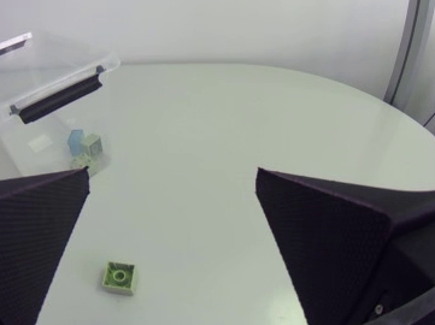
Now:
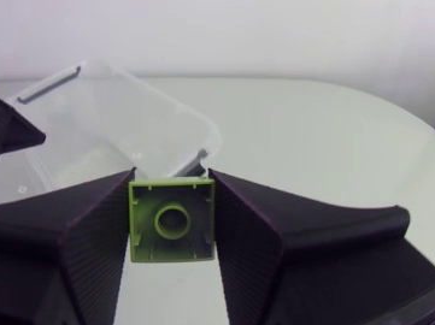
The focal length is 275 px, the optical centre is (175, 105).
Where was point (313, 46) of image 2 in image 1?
[248, 28]
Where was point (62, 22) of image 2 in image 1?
[22, 15]
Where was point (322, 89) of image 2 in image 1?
[258, 67]
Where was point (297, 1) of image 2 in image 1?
out of view
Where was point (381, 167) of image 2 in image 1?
[317, 124]
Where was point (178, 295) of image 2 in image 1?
[90, 227]
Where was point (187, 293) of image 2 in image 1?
[98, 225]
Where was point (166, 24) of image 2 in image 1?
[110, 13]
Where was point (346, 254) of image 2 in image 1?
on the gripper
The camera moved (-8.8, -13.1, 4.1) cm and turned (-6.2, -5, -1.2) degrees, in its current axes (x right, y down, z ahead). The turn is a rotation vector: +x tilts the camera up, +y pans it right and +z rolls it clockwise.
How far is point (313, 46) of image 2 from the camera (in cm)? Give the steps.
In image 1: (248, 28)
Lens distortion: too large to triangulate
Depth by eye ~ 62.5 cm
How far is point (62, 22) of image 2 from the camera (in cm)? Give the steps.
In image 1: (22, 15)
Lens distortion: too large to triangulate
Depth by eye ~ 64.9 cm
